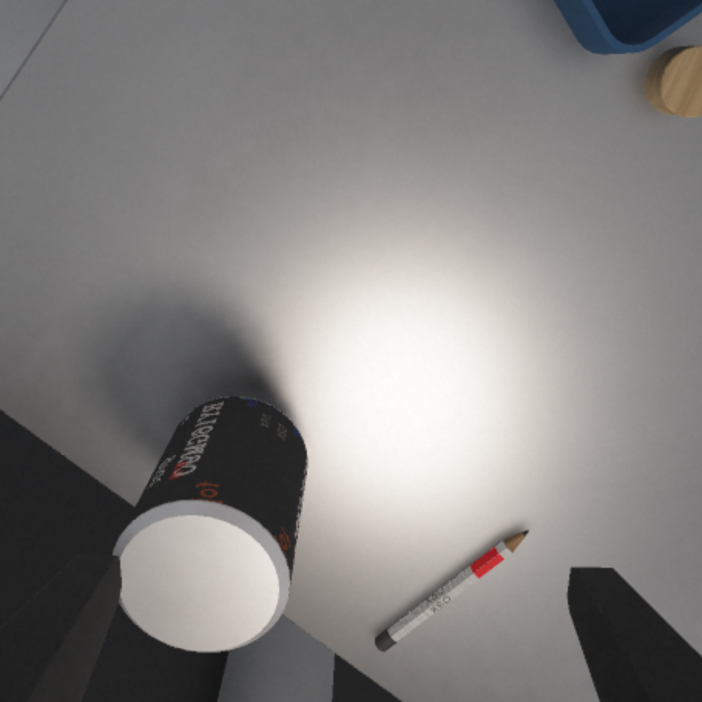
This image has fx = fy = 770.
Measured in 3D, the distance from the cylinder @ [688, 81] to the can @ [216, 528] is 27cm.
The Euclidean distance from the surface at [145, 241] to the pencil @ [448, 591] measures 25cm.
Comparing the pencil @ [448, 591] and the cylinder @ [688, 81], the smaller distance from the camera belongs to the cylinder.
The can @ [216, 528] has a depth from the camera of 30cm.
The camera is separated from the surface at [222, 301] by 38cm.
